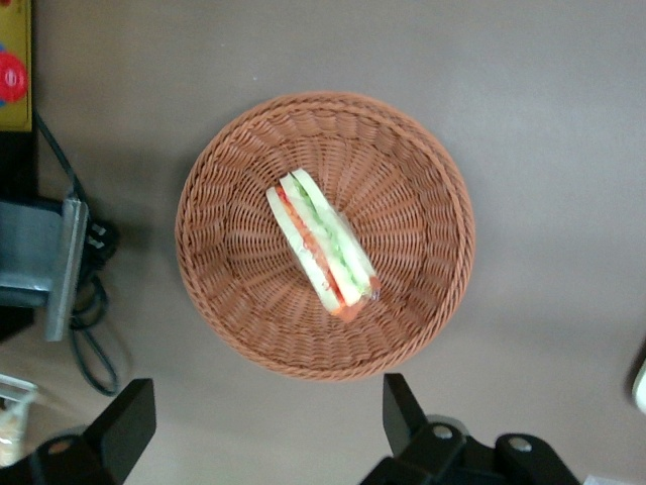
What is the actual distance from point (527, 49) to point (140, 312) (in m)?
0.51

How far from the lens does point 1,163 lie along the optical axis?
0.39 meters

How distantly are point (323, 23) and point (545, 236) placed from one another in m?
0.32

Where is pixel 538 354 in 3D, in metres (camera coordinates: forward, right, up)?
(0.466, 0.255, -0.127)

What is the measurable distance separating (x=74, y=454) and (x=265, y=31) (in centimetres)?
39.2

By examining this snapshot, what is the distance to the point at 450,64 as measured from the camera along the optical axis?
38.5 cm

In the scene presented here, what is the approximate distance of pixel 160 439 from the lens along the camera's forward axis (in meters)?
0.53

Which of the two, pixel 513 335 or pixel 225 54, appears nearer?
pixel 225 54

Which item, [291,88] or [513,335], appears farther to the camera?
[513,335]

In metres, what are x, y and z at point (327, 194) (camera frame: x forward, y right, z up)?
(0.406, 0.002, 0.055)

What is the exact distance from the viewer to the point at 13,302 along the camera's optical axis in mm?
403

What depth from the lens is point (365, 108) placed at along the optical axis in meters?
0.35

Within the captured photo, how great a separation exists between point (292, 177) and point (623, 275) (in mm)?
382

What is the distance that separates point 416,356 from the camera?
474 millimetres

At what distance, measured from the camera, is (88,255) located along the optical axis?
16.83 inches

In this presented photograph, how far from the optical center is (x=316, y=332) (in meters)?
0.46

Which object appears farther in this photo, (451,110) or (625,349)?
(625,349)

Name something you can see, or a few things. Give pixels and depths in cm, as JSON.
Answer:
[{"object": "basket", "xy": [424, 181], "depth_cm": 38.7}, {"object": "sandwich", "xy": [323, 245], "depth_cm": 34.0}]
